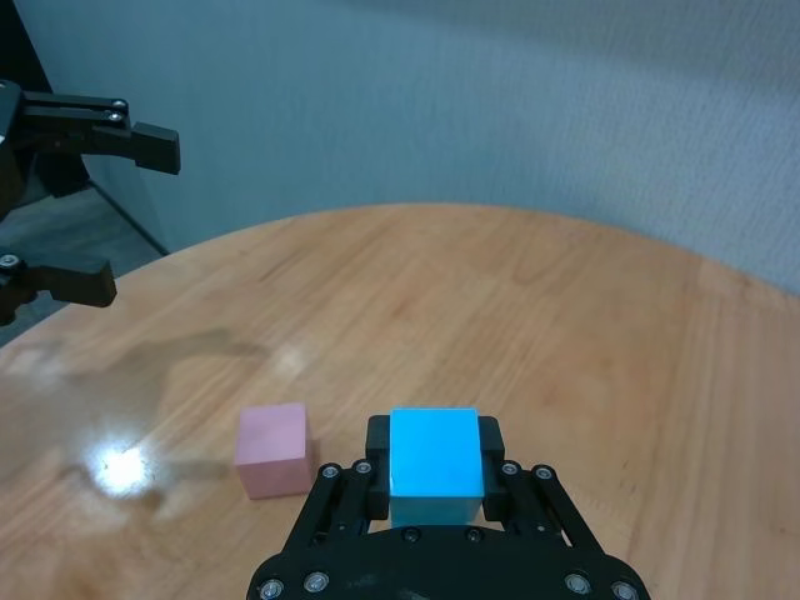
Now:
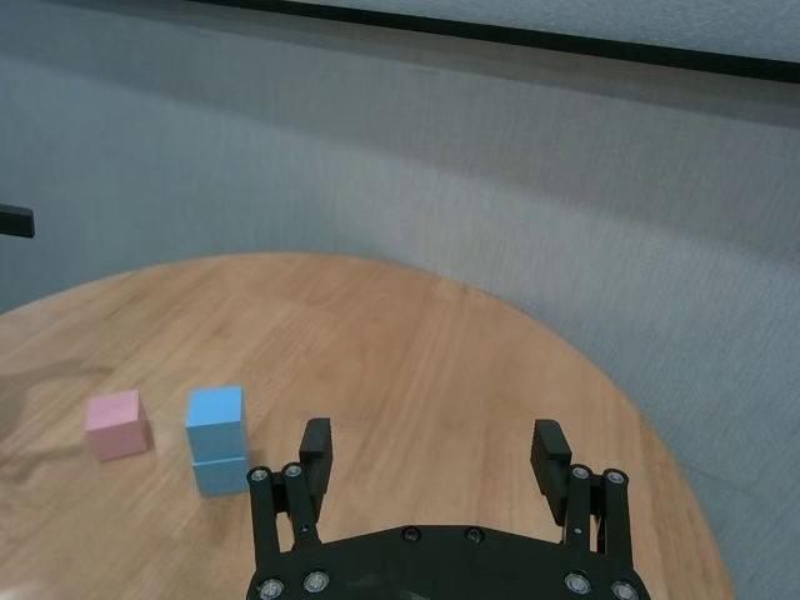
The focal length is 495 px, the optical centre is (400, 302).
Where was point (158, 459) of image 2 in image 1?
hidden
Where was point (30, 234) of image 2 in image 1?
[175, 170]
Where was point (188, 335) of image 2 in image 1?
[361, 312]
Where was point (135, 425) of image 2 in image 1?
[302, 461]
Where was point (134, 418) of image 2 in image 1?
[301, 451]
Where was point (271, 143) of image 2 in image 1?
[469, 57]
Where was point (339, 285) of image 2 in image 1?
[555, 257]
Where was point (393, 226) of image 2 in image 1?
[635, 179]
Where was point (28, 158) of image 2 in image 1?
[191, 84]
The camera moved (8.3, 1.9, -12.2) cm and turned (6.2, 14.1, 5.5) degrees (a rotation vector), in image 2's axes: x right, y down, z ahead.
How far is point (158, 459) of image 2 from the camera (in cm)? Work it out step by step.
Match in image 1: hidden, so can't triangulate
Depth by eye ~ 31.7 cm
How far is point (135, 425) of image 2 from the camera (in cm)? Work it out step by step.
Match in image 1: (302, 461)
Lens distortion: small
With the camera's turn undone = (302, 461) rotated by (-6.2, -14.1, -5.5) degrees = (179, 555)
Shift in y = 555 - 425 = 130 px
Pixels from centre = 555 - 302 = 253 px
Depth = (focal length * move down - pixels from centre * move ahead) / shift = (495 * 1.9 - 253 * (-12.2)) / 130 = (940.5 - (-3086.6)) / 130 = 4027.1 / 130 = 31.0 cm
